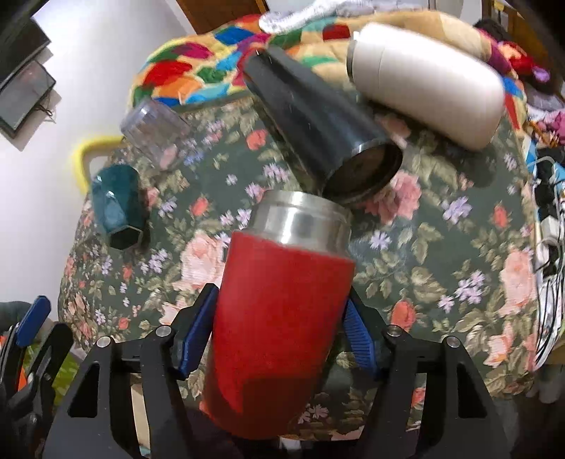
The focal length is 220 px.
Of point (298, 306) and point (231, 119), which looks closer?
point (298, 306)

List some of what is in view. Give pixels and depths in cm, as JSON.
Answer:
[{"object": "red steel-necked flask", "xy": [279, 314], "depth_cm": 8.1}]

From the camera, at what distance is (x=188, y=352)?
6.6cm

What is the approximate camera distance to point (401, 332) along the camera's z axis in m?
0.071

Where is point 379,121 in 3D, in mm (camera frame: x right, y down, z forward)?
(95, -102, 163)

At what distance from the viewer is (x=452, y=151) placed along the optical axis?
0.434 ft

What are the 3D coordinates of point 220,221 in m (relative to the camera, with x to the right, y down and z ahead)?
(-0.046, -0.010, 0.179)

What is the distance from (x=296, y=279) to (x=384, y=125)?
0.166 m

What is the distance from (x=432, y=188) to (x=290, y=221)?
0.124m

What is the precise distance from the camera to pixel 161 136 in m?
0.204

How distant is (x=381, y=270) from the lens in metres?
0.127

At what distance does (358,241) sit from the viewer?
0.454ft

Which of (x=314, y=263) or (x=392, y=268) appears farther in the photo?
(x=392, y=268)

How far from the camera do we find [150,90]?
1.486ft

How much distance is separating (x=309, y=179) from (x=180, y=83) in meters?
0.542

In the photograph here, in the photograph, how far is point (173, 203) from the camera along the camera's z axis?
0.681ft

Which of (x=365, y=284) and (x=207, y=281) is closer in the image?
(x=365, y=284)

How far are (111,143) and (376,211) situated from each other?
4.796ft
